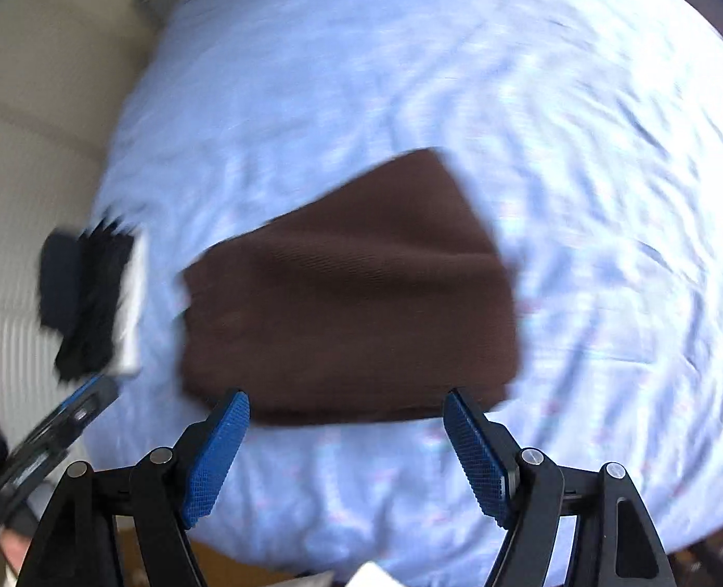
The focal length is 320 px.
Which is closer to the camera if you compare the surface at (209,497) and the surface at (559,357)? The surface at (209,497) is closer.
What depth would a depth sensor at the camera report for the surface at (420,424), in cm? The surface at (420,424) sits about 27.2 centimeters away.
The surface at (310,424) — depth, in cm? Looks like 31.1 centimeters.
